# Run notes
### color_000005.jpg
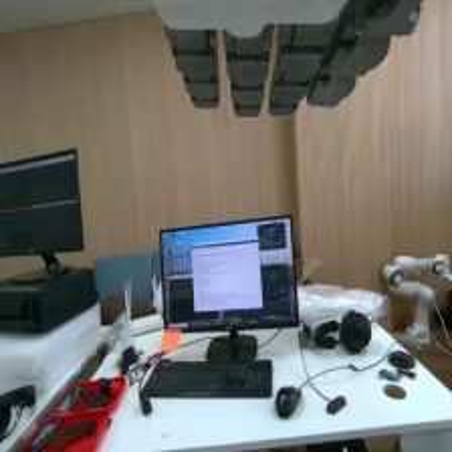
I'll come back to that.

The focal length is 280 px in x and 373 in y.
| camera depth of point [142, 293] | 2.560 m. |
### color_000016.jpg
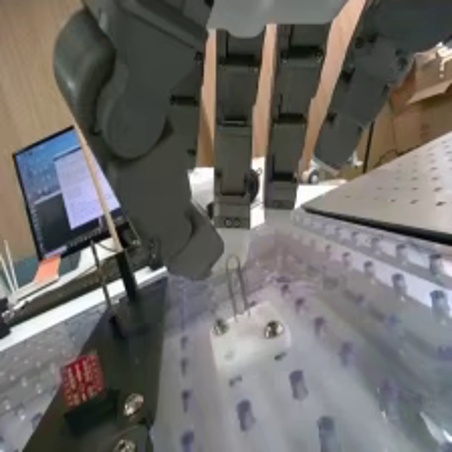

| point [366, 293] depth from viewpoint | 0.154 m. |
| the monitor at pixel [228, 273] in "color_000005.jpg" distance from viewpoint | 1.102 m. |
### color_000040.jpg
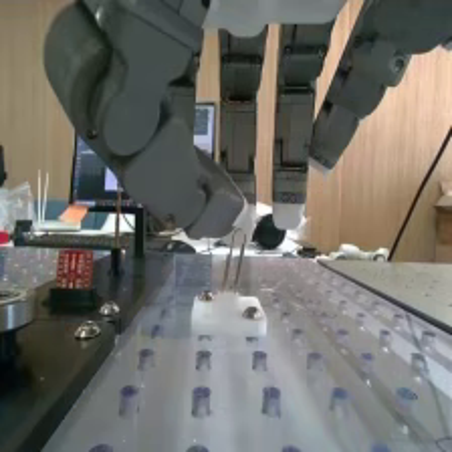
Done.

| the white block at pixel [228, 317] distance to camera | 0.145 m. |
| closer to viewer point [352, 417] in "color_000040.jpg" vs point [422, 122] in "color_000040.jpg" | Point [352, 417] in "color_000040.jpg". |
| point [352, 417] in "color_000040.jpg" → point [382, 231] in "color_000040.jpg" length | 3.153 m. |
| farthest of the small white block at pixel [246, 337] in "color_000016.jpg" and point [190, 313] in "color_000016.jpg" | Point [190, 313] in "color_000016.jpg". |
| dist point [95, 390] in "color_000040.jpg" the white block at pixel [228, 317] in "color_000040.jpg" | 0.069 m. |
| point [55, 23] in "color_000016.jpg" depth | 2.474 m. |
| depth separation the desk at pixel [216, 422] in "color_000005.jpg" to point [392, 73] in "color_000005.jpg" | 1.852 m. |
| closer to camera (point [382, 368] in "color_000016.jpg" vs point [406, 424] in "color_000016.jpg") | Point [406, 424] in "color_000016.jpg". |
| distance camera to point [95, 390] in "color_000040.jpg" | 0.095 m. |
